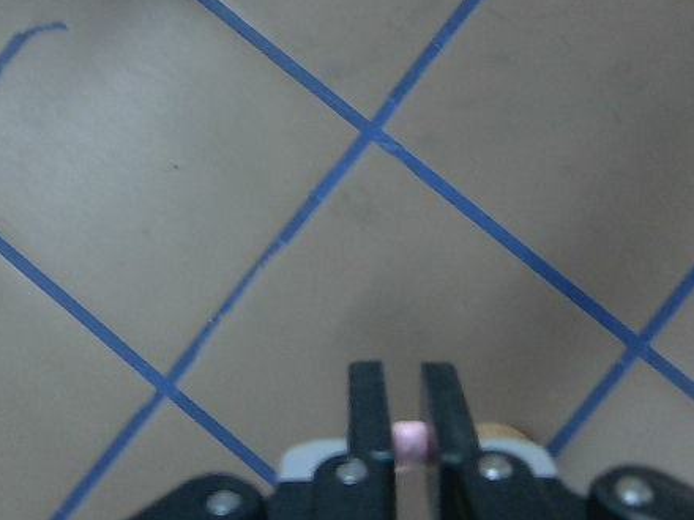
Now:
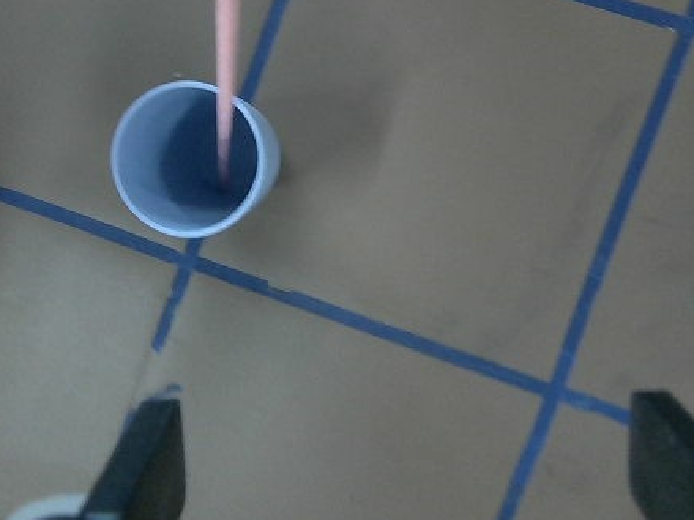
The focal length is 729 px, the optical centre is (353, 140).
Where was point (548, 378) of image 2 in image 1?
[369, 118]
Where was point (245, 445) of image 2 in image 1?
[102, 90]
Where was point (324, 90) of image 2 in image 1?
out of view
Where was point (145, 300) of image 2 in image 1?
out of view
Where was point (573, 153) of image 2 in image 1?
out of view
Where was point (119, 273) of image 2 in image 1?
out of view
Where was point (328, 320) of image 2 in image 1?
[208, 10]
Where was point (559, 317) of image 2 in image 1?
[395, 68]
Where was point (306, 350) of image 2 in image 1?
[181, 29]
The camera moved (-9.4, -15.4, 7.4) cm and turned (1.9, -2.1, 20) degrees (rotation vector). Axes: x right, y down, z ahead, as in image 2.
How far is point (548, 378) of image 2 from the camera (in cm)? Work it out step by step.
Same point in image 1: (369, 118)
Lens distortion: small
With the camera's turn undone = (369, 118) rotated by (-1.9, 2.1, -20) degrees = (391, 133)
Shift in y = 133 - 378 = -245 px
Pixels from centre = 133 - 140 = -7 px
Depth = (focal length * move down - pixels from centre * move ahead) / shift = (729 * (-15.4) - (-7) * 7.4) / (-245) = (-11226.6 - (-51.8)) / (-245) = -11174.8 / (-245) = 45.6 cm
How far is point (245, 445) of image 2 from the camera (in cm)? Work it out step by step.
Same point in image 1: (102, 90)
Lens distortion: small
With the camera's turn undone = (102, 90) rotated by (-1.9, 2.1, -20) degrees = (133, 197)
Shift in y = 197 - 445 = -248 px
Pixels from centre = 197 - 140 = 57 px
Depth = (focal length * move down - pixels from centre * move ahead) / shift = (729 * (-15.4) - 57 * 7.4) / (-248) = (-11226.6 - 421.8) / (-248) = -11648.4 / (-248) = 47.0 cm
